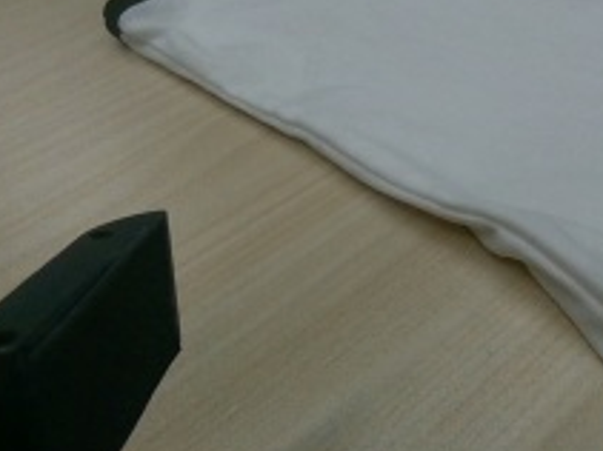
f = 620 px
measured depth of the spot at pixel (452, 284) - 0.14 meters
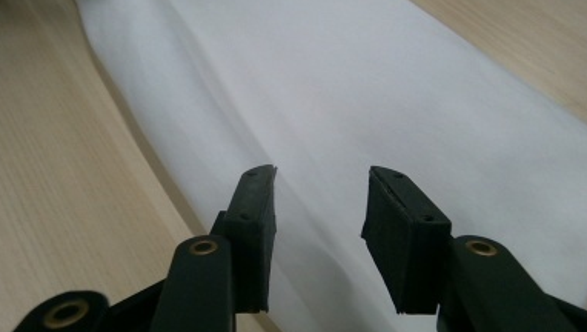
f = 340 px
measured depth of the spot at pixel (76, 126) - 0.16 meters
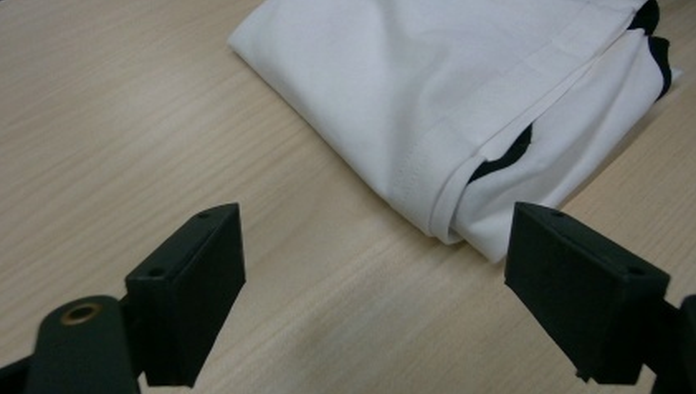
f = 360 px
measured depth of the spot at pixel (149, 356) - 0.07 meters
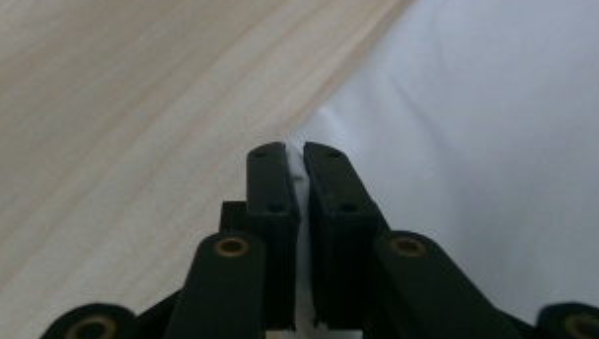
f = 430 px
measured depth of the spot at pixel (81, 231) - 0.14 meters
